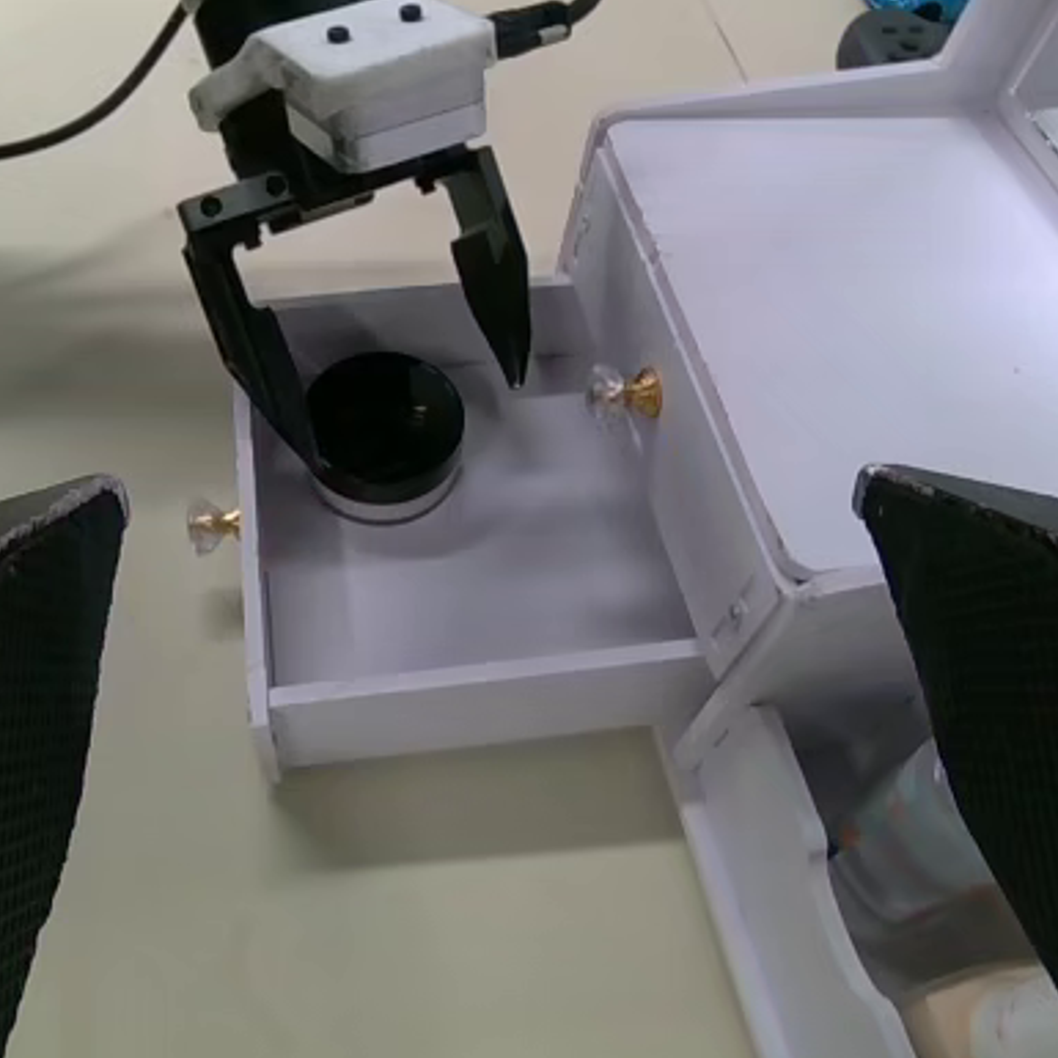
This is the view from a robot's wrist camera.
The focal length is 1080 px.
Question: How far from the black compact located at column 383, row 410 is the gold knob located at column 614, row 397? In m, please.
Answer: 0.08 metres

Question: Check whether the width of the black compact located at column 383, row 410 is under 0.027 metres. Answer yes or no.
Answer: No

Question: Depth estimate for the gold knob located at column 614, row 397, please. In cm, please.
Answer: 29 centimetres

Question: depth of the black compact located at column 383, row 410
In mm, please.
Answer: 343 millimetres

